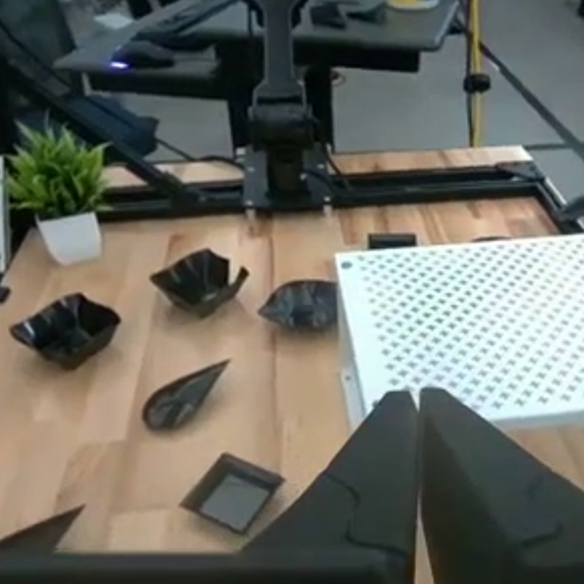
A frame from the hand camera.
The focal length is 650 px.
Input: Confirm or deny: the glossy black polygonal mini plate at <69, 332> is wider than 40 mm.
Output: yes
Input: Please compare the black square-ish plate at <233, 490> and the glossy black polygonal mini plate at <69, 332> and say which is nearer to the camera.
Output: It's the black square-ish plate.
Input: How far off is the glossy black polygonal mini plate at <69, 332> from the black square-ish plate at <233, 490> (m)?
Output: Roughly 0.263 m.
